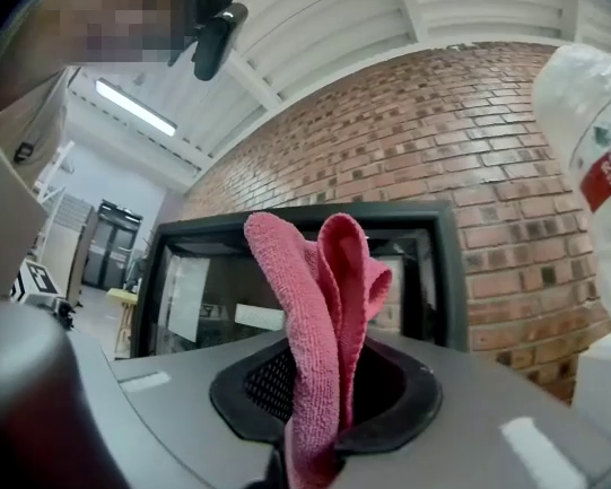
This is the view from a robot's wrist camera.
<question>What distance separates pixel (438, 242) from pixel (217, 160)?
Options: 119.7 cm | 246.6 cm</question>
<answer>246.6 cm</answer>
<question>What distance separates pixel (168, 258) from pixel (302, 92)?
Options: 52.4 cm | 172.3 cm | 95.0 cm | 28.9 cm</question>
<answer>172.3 cm</answer>
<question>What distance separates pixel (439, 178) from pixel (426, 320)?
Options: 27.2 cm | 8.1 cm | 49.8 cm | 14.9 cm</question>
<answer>49.8 cm</answer>
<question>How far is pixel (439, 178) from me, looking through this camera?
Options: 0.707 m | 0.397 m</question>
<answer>0.397 m</answer>
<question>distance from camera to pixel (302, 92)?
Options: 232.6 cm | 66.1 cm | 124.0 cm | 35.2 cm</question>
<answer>124.0 cm</answer>
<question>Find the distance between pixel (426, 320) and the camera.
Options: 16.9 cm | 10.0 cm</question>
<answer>10.0 cm</answer>
